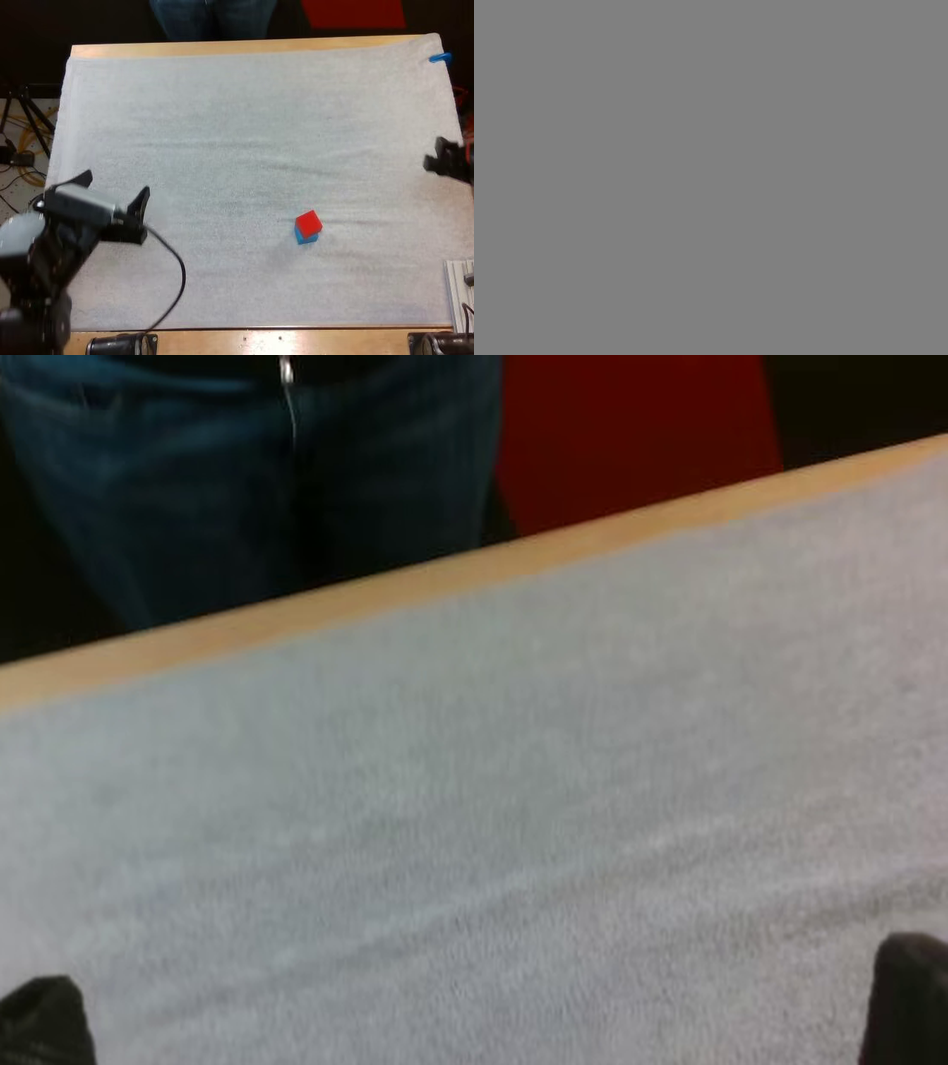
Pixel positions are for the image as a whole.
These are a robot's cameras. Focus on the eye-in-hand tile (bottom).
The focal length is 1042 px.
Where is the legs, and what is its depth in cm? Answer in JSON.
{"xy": [248, 476], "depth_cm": 68.7}
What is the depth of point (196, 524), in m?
0.691
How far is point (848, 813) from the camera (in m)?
0.587
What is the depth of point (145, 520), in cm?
68.6
